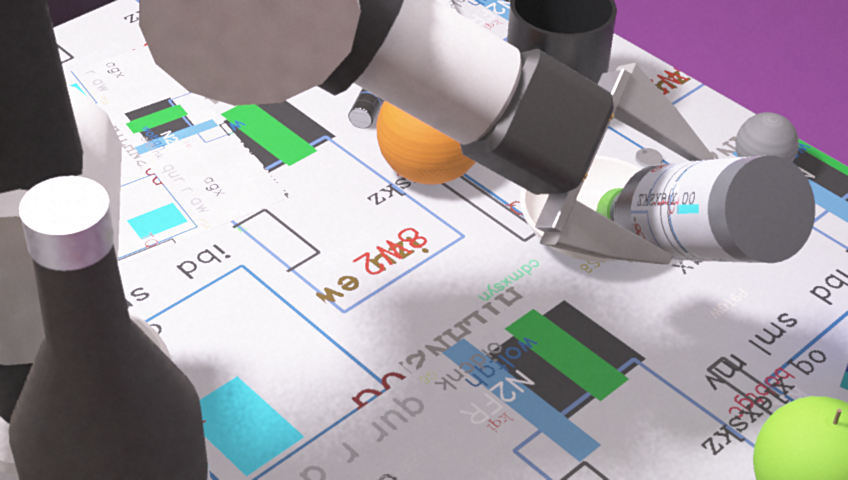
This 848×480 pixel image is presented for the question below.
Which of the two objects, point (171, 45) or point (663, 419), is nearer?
point (171, 45)

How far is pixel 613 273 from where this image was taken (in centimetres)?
90.0

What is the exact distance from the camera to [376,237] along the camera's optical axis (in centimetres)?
91.9

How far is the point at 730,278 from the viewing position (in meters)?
0.90

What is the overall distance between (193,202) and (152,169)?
1.82 inches

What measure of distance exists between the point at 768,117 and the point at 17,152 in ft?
1.75

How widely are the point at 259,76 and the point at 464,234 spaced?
303 millimetres

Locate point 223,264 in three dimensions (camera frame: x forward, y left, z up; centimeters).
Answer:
(89.6, 12.8, -1.6)

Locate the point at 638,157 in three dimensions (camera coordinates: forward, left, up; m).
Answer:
(0.983, -0.151, 0.058)

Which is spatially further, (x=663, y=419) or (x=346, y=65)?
(x=663, y=419)

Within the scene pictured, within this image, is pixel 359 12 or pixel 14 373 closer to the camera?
pixel 359 12

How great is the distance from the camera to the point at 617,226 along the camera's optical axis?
0.73 m

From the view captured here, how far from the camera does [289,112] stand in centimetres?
101.4

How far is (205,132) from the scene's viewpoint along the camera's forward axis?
99.4 centimetres

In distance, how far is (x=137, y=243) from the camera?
0.91 m

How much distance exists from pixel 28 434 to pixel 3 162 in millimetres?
146

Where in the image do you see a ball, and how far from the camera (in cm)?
(767, 137), 94.8 cm

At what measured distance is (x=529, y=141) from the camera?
69.1 centimetres
